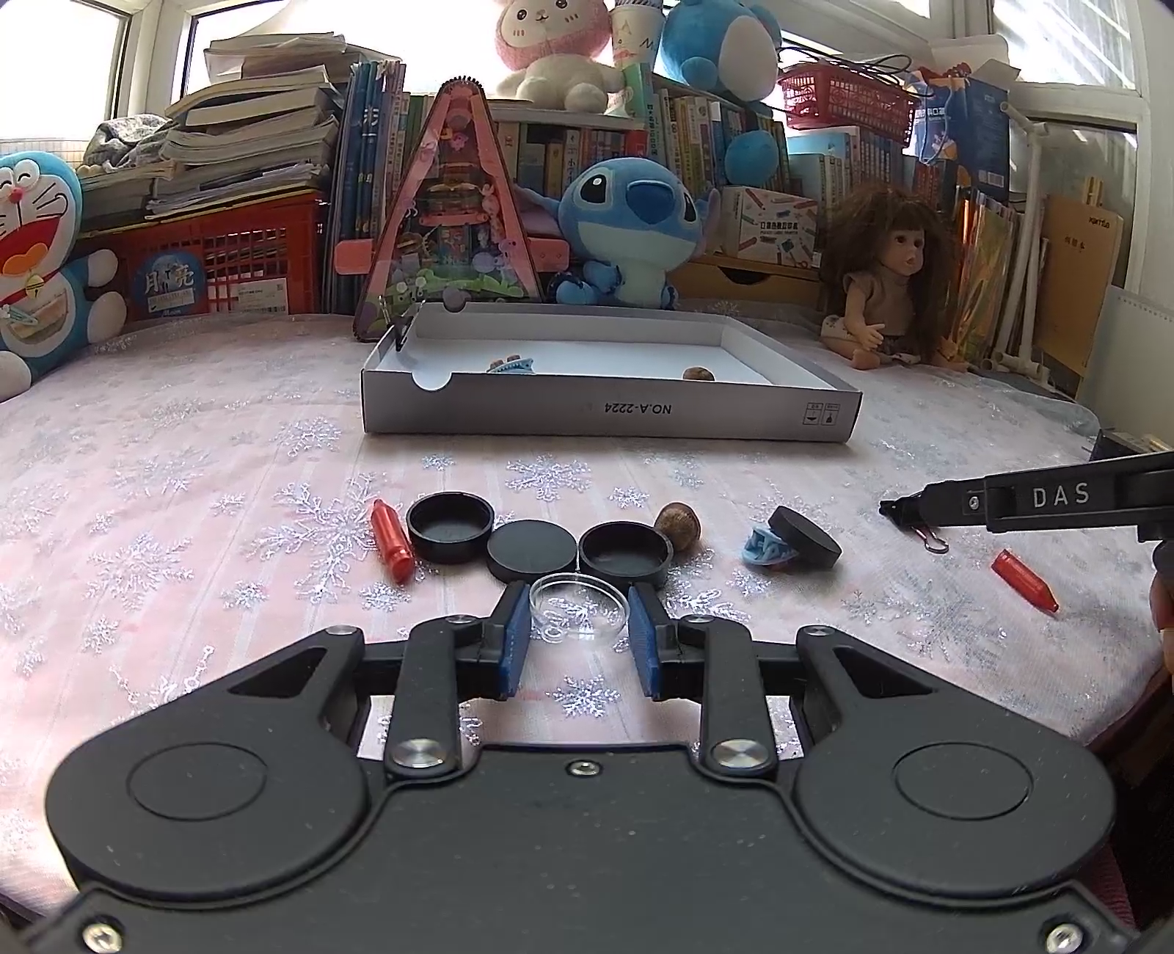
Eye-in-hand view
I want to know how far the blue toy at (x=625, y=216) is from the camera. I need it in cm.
47.9 cm or so.
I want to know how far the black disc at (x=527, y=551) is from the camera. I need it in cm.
19.6 cm or so.
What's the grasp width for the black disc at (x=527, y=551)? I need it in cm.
Best guess: 3.2 cm.
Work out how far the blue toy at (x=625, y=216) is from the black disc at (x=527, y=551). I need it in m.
Close to 0.391 m.
